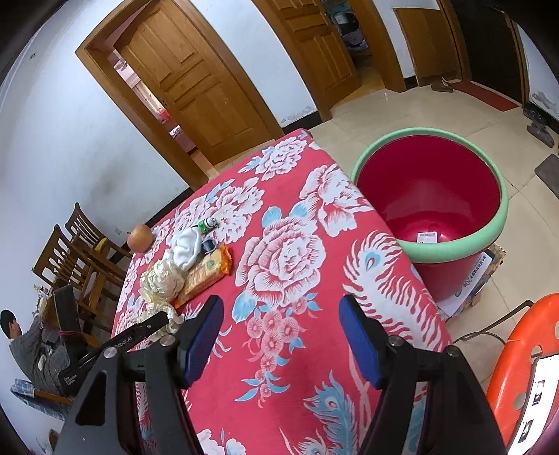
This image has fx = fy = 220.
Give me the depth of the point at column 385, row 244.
184 millimeters
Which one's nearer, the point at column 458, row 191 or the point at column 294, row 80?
the point at column 458, row 191
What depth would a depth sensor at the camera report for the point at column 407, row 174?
338 millimeters
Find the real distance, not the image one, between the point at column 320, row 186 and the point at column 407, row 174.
201 millimeters
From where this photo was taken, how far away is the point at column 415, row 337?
126 millimeters
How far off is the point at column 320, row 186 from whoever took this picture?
280 millimeters
